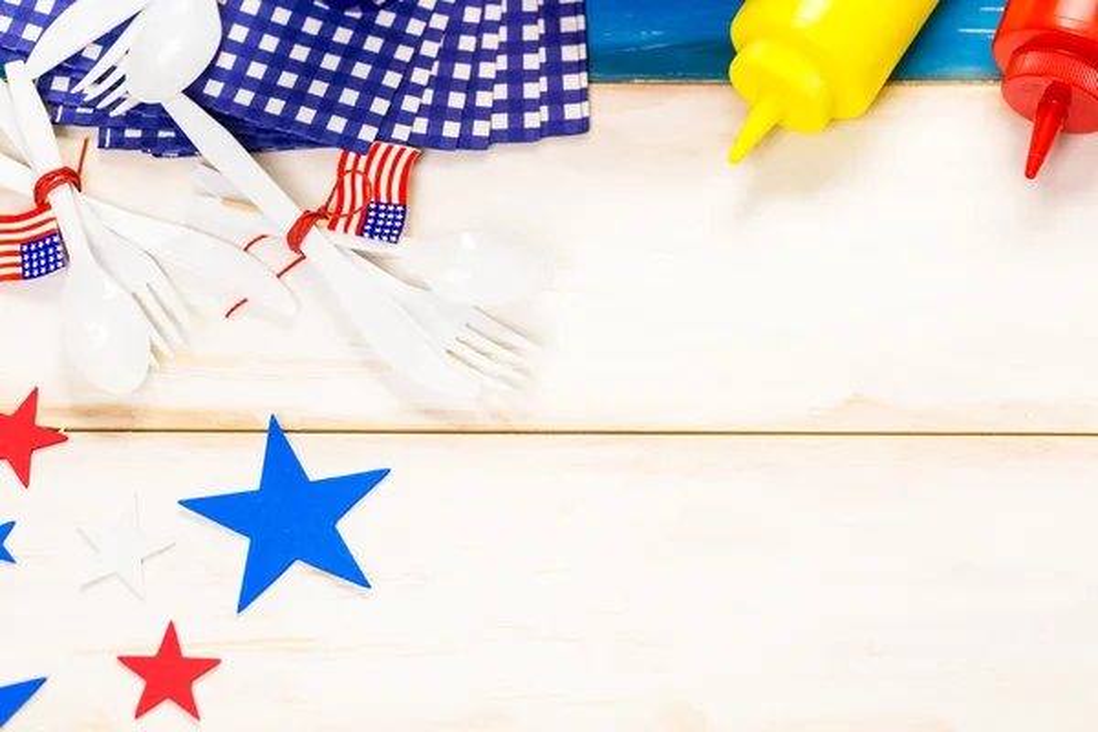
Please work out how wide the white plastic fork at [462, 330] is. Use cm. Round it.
2
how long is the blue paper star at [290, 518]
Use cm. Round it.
9
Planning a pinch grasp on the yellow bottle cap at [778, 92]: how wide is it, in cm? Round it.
5
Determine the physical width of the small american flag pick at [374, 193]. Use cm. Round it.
3
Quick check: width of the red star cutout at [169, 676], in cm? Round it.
4
